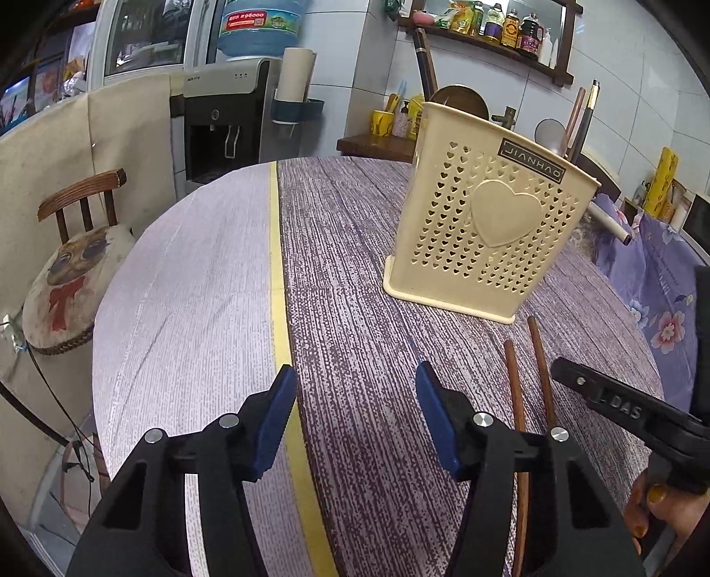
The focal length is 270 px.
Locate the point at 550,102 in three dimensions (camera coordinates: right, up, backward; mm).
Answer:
(827, 834, -701)

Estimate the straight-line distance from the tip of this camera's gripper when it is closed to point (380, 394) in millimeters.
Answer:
39

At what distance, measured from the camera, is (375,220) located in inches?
12.83

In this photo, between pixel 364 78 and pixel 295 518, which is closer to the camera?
pixel 295 518

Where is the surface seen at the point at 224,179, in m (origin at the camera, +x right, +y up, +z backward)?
(-0.204, 0.183, -0.359)

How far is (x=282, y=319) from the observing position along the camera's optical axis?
0.619 ft

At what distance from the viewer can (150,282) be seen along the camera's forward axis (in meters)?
0.188

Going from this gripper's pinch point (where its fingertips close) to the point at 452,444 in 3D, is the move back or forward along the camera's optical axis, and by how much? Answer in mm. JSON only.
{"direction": "back", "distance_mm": 64}

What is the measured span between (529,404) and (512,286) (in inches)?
3.84

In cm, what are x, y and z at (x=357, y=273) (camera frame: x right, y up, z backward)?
(0.1, 2.2, -24.2)

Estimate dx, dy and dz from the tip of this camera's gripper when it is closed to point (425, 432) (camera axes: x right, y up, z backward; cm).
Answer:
(4.1, -4.5, -1.2)

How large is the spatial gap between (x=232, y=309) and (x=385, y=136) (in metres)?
1.011

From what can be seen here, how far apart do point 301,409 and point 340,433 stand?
2.5cm

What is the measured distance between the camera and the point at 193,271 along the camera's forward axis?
20.6 centimetres

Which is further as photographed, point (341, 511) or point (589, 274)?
point (589, 274)

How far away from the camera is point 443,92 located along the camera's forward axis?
142mm

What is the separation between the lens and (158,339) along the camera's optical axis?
152mm

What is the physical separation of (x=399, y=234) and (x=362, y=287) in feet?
0.176

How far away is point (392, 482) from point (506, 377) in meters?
0.120

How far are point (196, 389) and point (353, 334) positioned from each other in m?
0.111

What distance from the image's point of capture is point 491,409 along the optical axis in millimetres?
157

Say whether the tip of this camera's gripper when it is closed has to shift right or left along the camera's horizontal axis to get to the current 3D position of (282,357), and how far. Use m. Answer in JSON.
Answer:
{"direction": "left", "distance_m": 0.046}

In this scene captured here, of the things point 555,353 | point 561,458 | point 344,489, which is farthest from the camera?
point 555,353

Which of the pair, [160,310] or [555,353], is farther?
[555,353]

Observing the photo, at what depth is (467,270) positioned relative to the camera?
0.201 m

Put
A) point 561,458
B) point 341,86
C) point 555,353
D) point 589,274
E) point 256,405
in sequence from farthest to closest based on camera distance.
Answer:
point 341,86 → point 589,274 → point 555,353 → point 256,405 → point 561,458

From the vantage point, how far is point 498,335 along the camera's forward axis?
21.4cm
